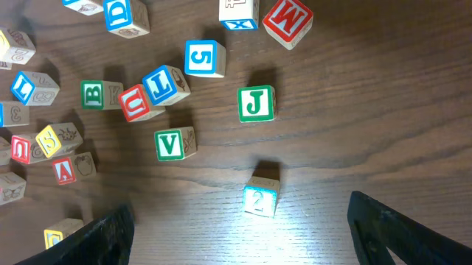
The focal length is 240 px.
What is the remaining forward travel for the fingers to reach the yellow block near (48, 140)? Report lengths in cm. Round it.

Measured along the approach axis, the fingertips are short of the yellow block near (48, 140) by 17 cm.

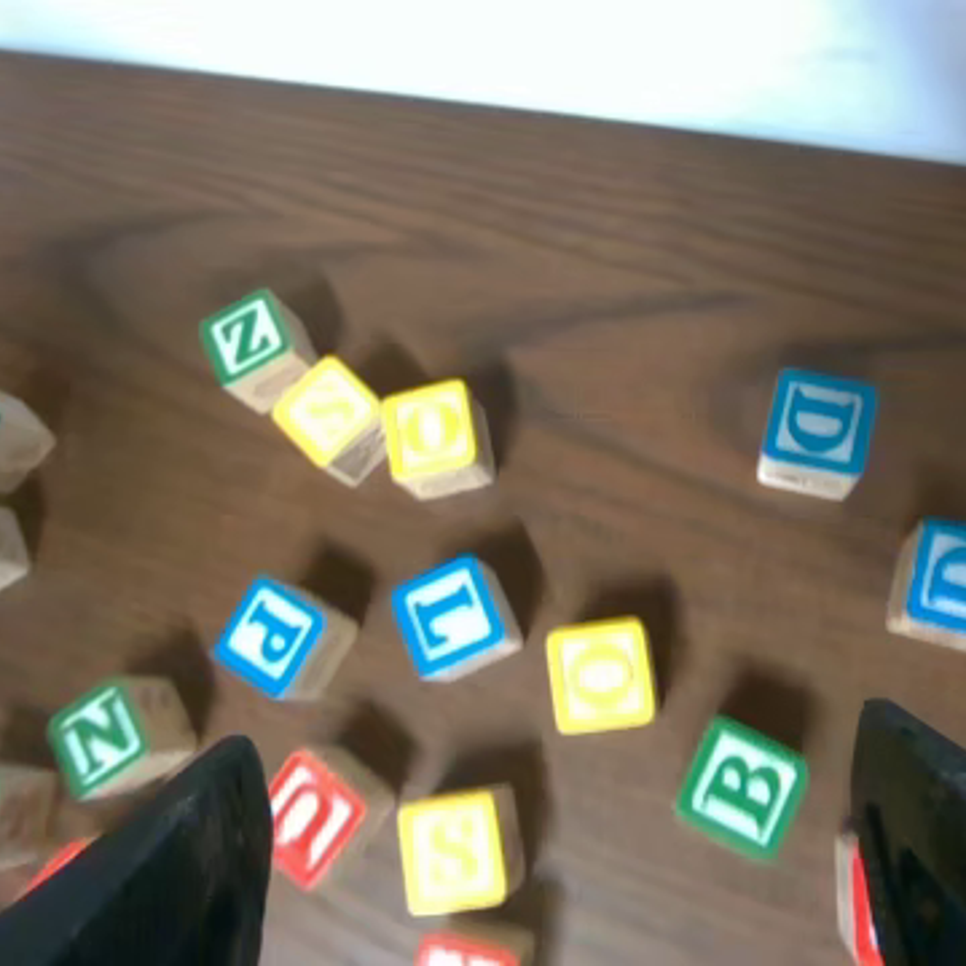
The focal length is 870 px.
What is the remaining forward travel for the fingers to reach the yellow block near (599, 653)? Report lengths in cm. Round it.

Measured along the approach axis, the fingertips are short of the yellow block near (599, 653) by 14 cm.

